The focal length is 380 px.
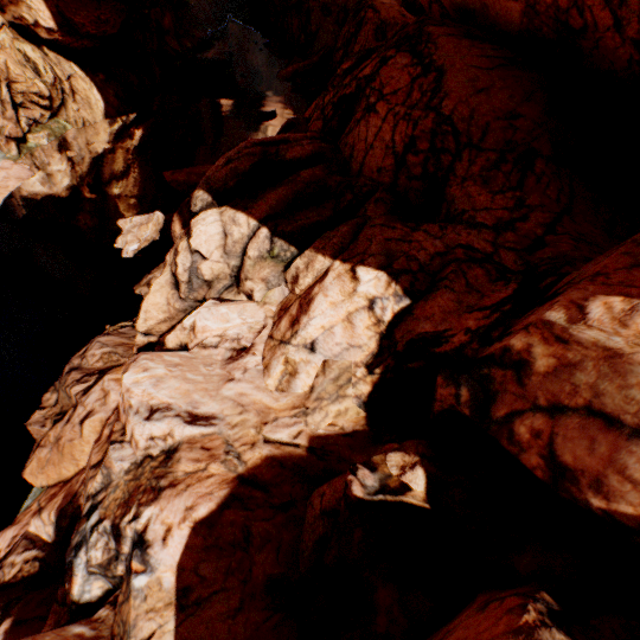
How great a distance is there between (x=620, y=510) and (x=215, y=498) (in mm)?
4207

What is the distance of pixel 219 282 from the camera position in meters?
9.57

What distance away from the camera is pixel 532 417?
3.97 m

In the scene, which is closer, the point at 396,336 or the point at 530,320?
the point at 530,320

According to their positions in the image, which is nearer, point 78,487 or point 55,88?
point 78,487

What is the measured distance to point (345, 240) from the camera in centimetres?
800

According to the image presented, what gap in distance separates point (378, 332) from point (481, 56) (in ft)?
22.0

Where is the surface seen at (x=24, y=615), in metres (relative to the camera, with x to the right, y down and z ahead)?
(-4.96, 4.95, 6.51)

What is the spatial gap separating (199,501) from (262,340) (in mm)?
3700

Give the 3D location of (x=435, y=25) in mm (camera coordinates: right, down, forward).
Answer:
(2837, -7249, 9097)

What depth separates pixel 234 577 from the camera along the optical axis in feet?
14.2

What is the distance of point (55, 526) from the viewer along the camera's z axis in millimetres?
8009

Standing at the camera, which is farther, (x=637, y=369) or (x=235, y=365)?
(x=235, y=365)

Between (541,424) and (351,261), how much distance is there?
189 inches

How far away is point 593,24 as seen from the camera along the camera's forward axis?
650 centimetres

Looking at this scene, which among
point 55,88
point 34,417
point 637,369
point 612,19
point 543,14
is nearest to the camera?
point 637,369

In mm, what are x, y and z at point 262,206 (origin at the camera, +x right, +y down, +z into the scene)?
(-1343, -2652, 8757)

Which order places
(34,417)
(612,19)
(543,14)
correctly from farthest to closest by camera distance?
(34,417)
(543,14)
(612,19)

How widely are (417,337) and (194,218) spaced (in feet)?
19.4

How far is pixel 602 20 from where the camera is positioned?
6302mm

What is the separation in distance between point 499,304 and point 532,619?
398 cm

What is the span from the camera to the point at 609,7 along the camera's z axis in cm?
599

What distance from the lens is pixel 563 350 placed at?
13.0 feet
